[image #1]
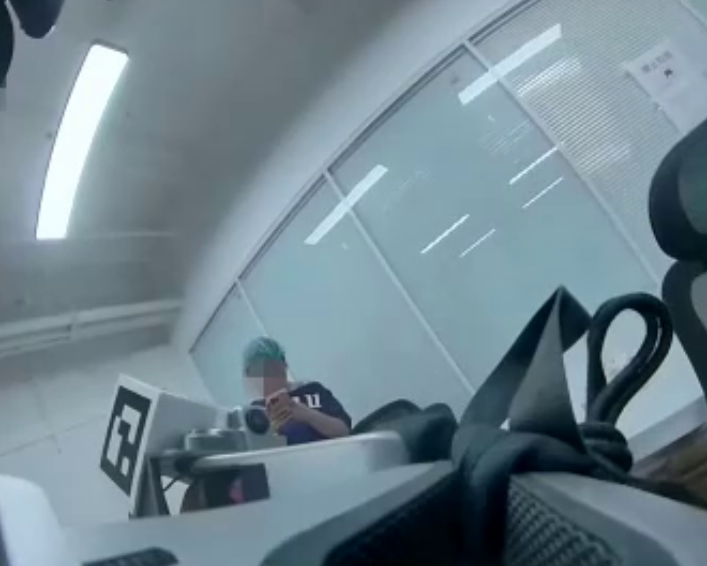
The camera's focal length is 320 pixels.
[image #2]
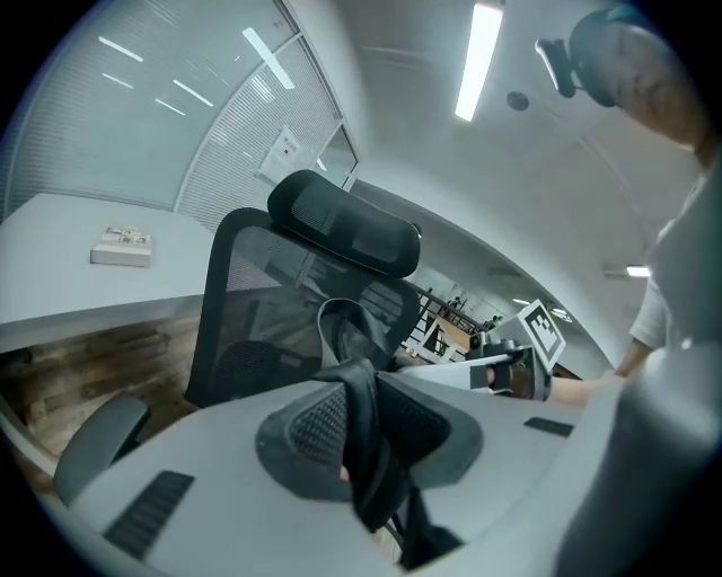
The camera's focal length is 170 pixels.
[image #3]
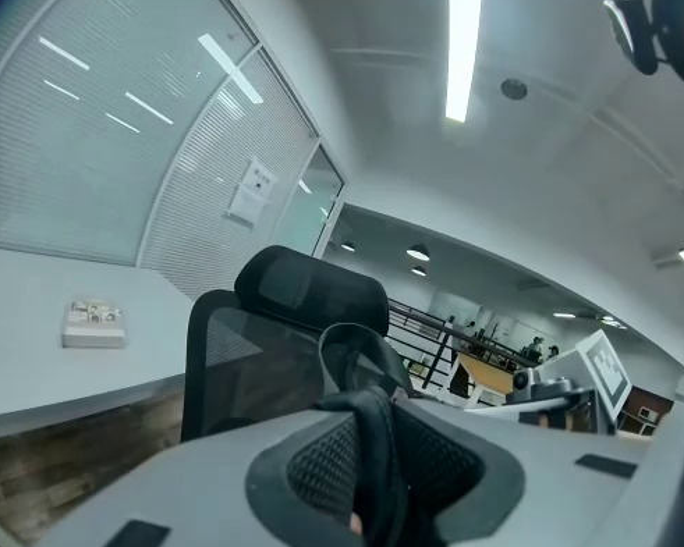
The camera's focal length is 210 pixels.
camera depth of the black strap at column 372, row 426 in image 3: 0.09 m.
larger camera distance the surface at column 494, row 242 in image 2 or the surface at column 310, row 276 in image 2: The surface at column 494, row 242 in image 2.
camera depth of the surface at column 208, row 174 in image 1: 2.55 m.
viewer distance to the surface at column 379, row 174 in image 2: 2.39 m.
